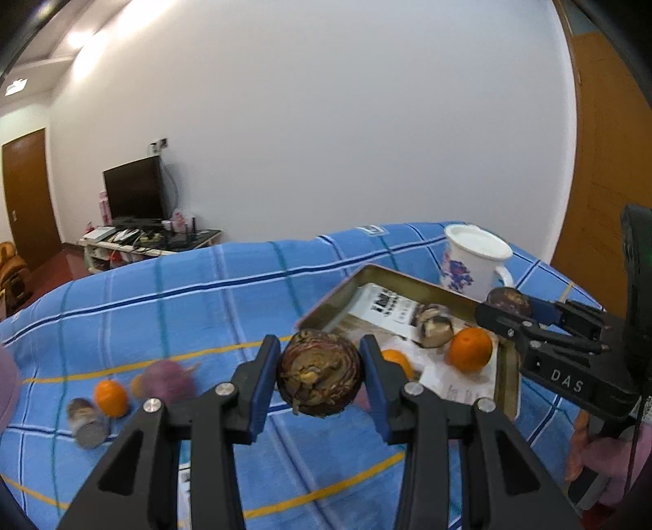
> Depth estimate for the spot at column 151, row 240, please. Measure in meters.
1.275
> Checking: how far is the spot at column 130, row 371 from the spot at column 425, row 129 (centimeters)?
126.4
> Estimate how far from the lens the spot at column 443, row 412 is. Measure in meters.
0.062
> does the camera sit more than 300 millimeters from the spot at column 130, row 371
nope
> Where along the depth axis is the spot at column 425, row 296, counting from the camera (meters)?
0.279
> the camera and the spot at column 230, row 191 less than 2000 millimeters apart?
yep
